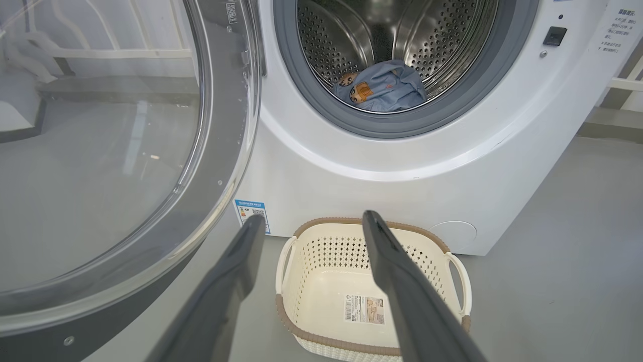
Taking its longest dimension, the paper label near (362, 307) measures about seventy-six millimetres.
